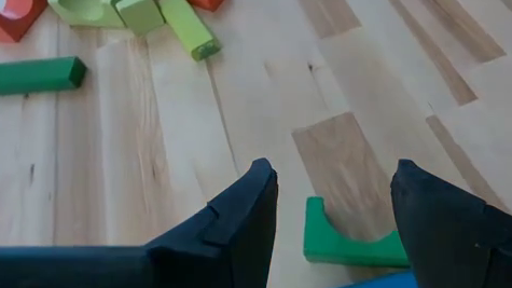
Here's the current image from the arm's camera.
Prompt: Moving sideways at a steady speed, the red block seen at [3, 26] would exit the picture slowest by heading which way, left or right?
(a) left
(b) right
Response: b

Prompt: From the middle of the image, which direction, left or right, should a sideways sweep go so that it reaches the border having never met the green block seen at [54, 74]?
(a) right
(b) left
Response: a

